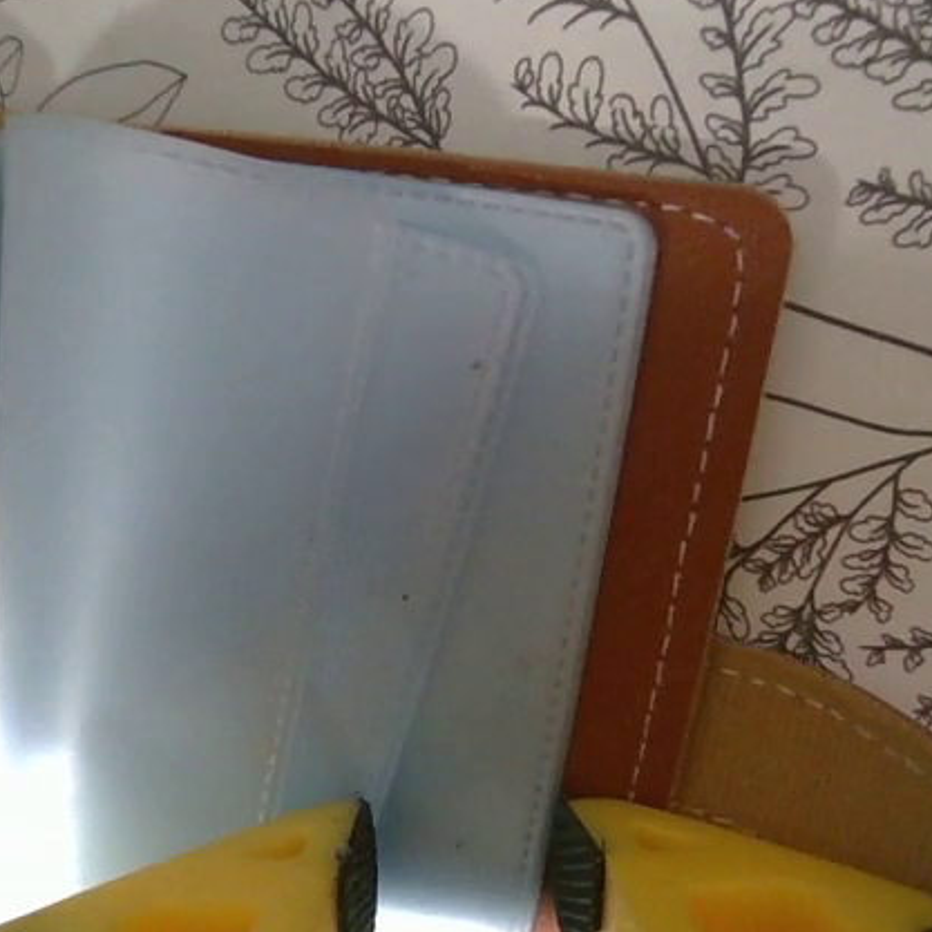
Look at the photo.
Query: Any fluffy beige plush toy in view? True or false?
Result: false
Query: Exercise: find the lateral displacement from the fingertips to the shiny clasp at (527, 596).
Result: shiny clasp not found
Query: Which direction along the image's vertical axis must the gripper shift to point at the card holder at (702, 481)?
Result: up
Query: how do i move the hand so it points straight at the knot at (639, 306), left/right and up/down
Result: not in view
